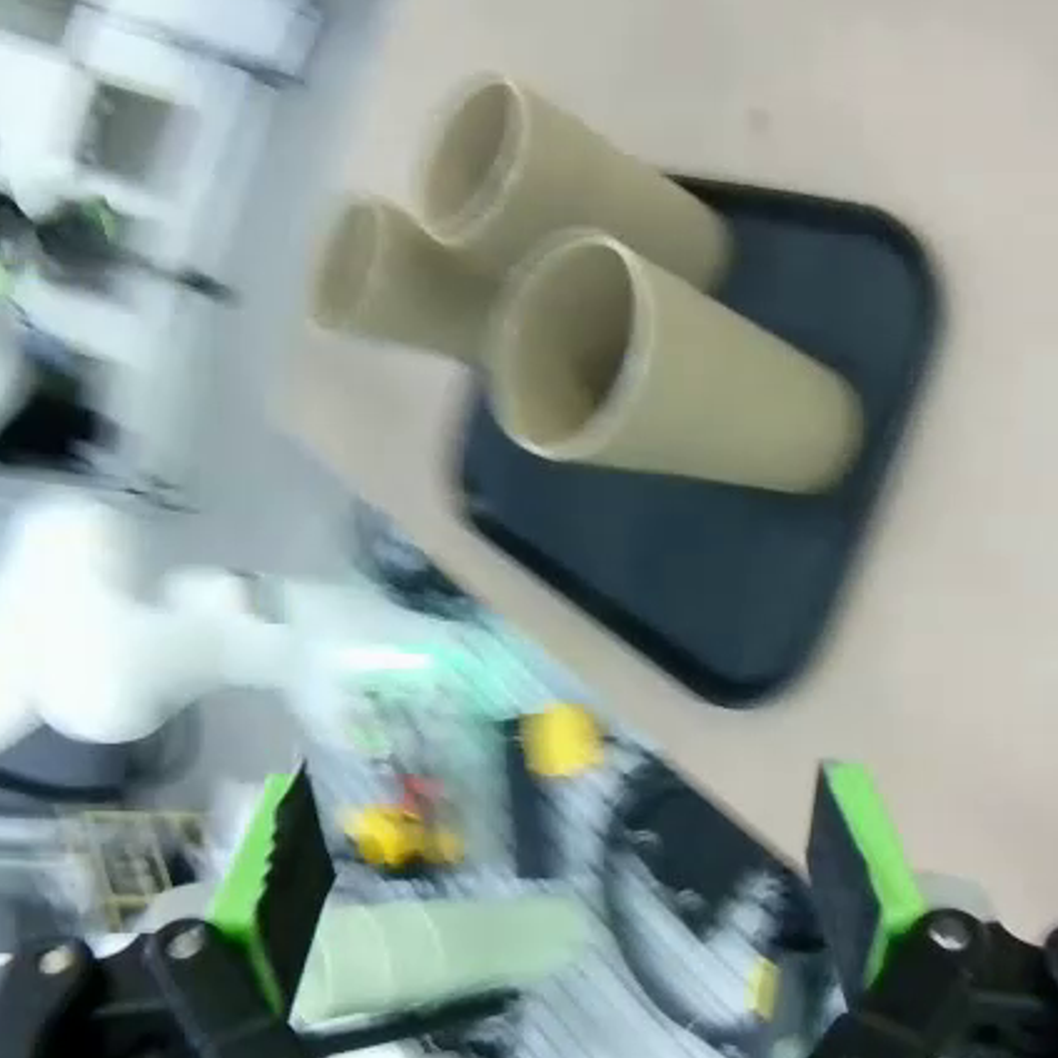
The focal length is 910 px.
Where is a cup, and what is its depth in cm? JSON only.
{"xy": [652, 378], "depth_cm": 31.4}
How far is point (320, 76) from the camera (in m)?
3.319
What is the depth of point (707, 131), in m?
0.510
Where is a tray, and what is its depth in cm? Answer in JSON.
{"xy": [719, 577], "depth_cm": 47.2}
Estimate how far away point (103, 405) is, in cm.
374.9
